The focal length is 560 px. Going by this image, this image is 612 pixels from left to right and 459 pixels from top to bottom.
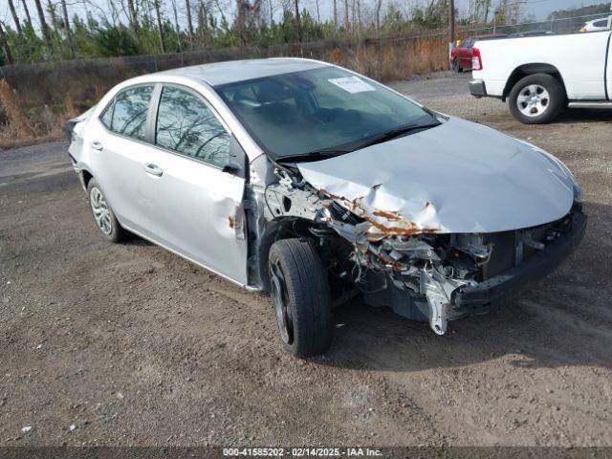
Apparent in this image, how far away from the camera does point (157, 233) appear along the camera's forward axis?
4.52 m

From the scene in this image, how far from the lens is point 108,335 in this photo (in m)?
3.95

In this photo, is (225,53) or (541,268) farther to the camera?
(225,53)

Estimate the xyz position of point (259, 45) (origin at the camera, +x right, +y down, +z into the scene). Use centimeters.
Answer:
(-193, -766, 2334)

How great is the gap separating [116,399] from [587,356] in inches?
106

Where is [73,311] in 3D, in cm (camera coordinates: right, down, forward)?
(-180, 63, 434)

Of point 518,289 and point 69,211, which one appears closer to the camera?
point 518,289

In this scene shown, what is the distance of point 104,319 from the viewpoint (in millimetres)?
4164

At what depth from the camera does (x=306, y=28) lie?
25719 millimetres

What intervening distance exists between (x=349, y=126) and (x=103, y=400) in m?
2.37

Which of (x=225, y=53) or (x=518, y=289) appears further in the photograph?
(x=225, y=53)

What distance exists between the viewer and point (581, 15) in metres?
9.66

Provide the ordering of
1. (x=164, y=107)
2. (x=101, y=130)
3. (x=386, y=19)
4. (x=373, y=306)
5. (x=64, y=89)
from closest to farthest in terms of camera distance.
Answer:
(x=373, y=306), (x=164, y=107), (x=101, y=130), (x=64, y=89), (x=386, y=19)

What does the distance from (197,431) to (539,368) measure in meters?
1.90

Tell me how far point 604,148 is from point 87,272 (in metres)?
6.30

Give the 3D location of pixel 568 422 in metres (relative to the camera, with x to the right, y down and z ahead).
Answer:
(1.27, 0.93, 2.70)

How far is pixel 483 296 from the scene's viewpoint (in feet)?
9.21

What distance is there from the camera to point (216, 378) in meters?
3.34

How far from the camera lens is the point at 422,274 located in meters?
2.85

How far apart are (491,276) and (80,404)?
241 cm

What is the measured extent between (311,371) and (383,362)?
1.42 feet

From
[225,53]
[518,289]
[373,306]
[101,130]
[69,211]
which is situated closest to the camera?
[518,289]

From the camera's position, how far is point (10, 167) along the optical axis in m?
9.87
